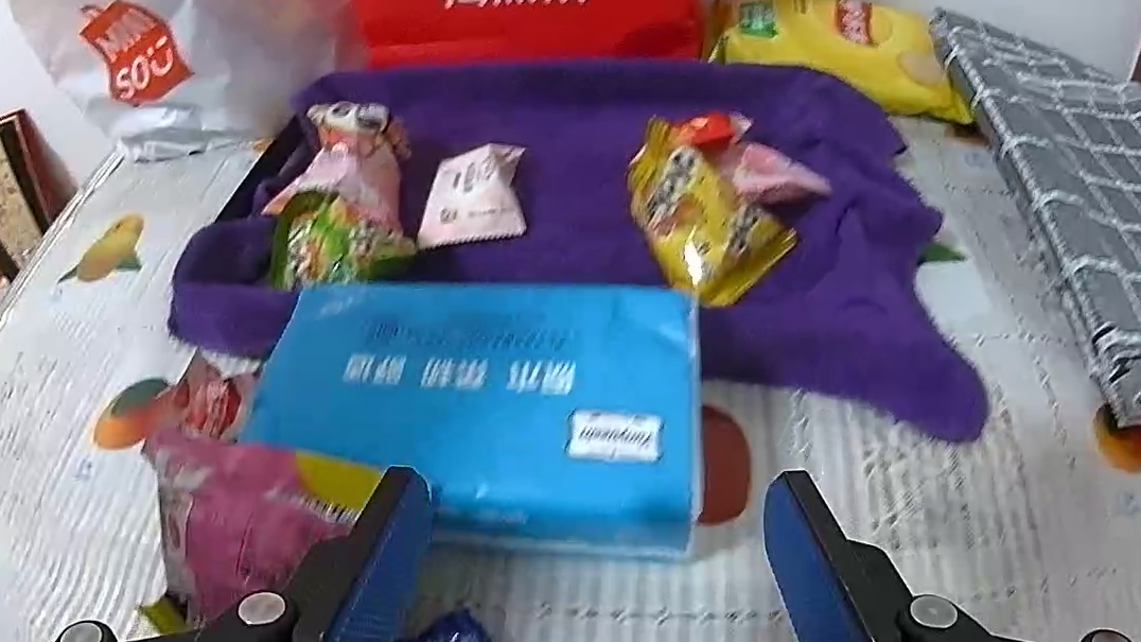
the yellow chip bag at x=717, y=245 width across (cm) = 4.7
the yellow chip bag at x=717, y=245 longest visible dimension (cm) = 8.4
the blue tissue pack at x=545, y=413–the yellow chip bag at x=717, y=245 distance (cm) = 12.5
